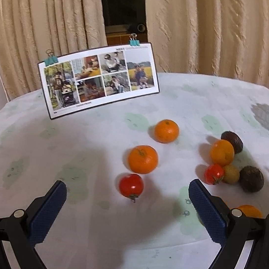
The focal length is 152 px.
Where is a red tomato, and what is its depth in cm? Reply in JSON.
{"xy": [131, 186], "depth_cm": 15.9}
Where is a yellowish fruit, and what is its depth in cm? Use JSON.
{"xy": [231, 173], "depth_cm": 15.7}
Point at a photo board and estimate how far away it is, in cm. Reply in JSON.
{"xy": [99, 81], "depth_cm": 34.4}
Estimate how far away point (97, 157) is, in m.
0.228
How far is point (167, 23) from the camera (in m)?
0.532
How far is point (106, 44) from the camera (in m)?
0.594
